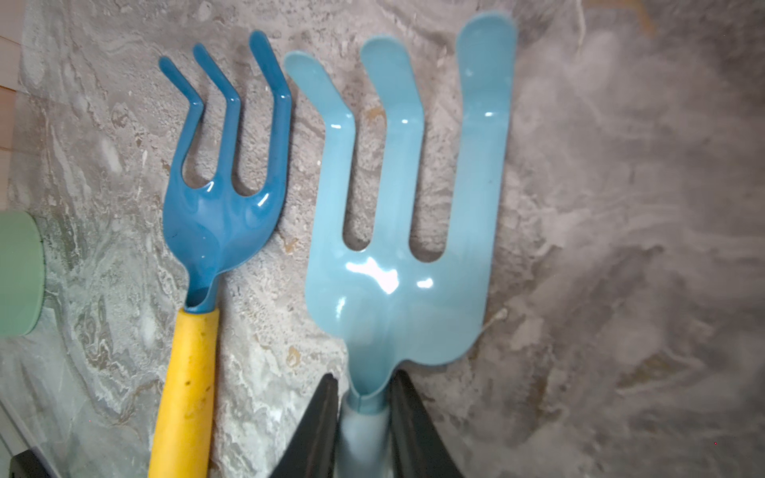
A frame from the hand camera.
Taken left-right from the claw, the front-row pale-blue rake located at column 397, row 269 is located 1.0 cm to the right.
Ignoring sideways offset, the front-row pale-blue rake located at column 397, row 269 is ahead of the fingertips along the approach axis by 1.6 cm.
Relative to where the jaws point in the wrist view, the front-row pale-blue rake located at column 397, row 269 is 3.6 cm up.
